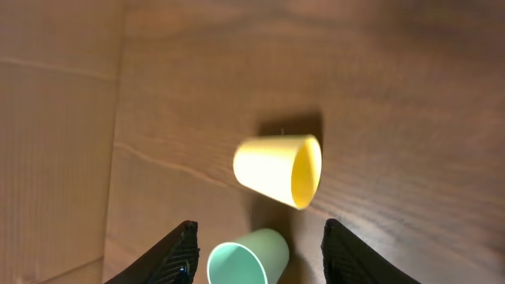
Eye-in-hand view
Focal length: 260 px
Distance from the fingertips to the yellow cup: seventeen centimetres.
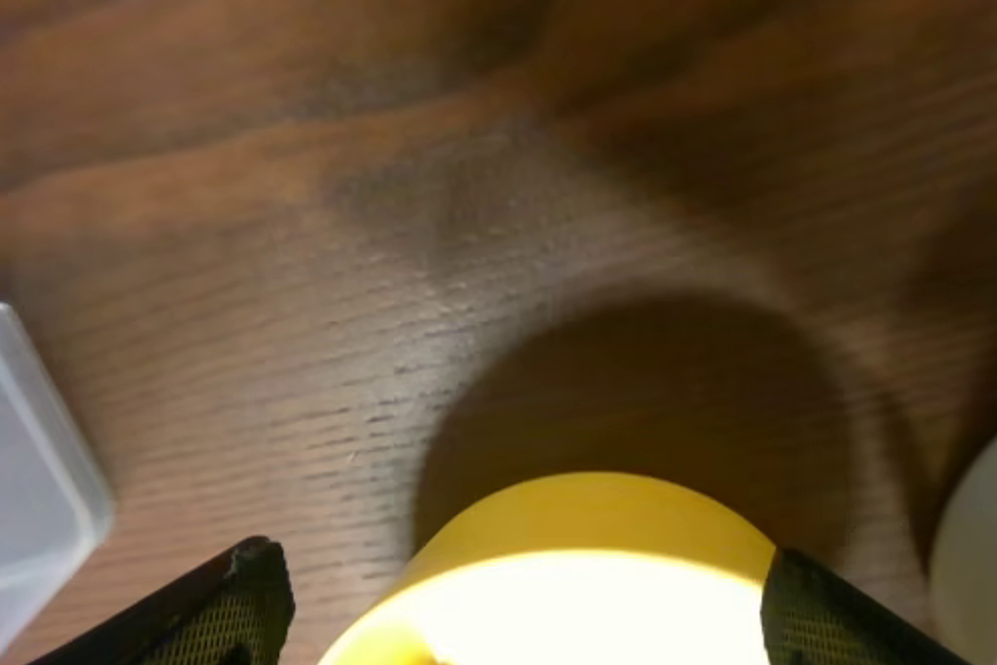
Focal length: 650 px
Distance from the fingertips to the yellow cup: seven centimetres.
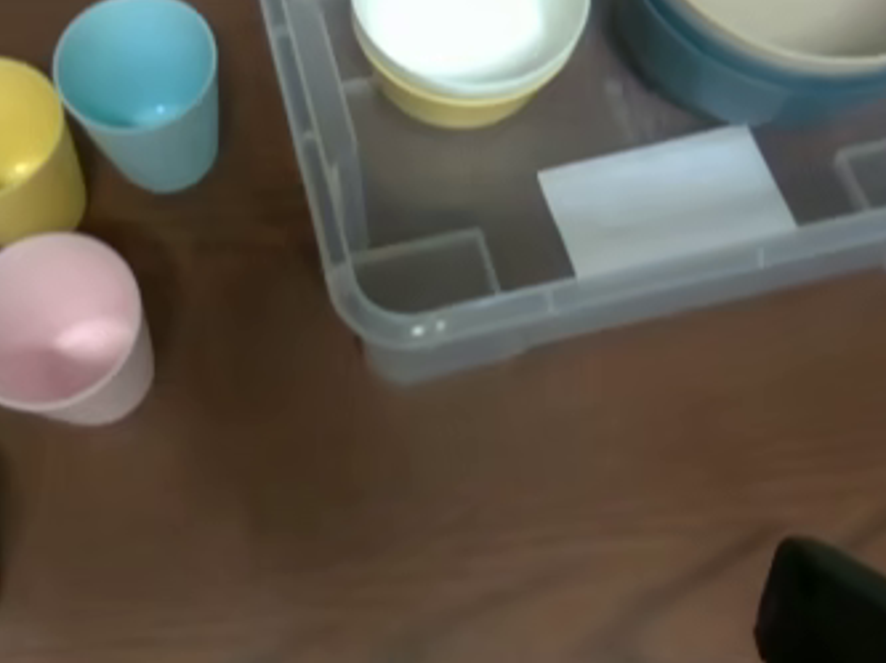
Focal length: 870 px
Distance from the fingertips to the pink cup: thirty-five centimetres.
